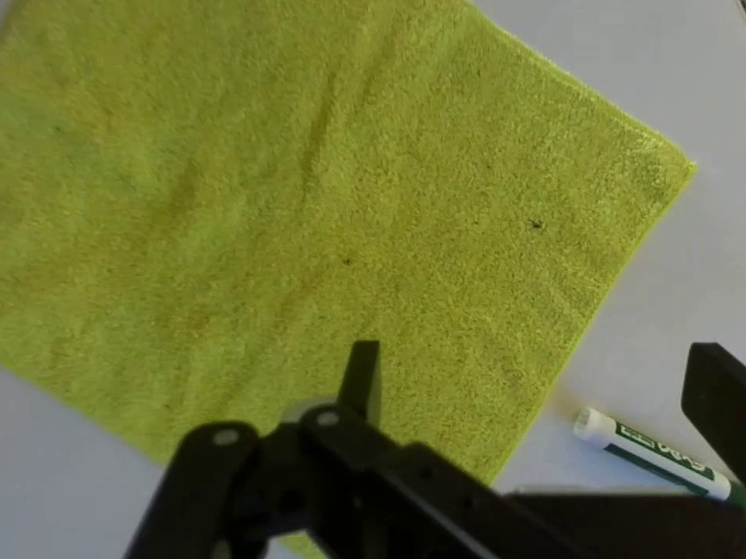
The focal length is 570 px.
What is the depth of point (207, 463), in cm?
9.9
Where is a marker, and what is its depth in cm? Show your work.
Location: (654, 454)
Edges: (575, 419), (732, 491)
Size in pixels = sqrt((732 - 575)^2 + (491 - 419)^2) = 173 px
Actual size ≈ 9.5 cm
Depth = focal length * actual size / size in pixels = 570 * 9.5 / 173 = 31.3 cm
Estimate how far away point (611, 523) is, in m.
0.09
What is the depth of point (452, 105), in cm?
31.3
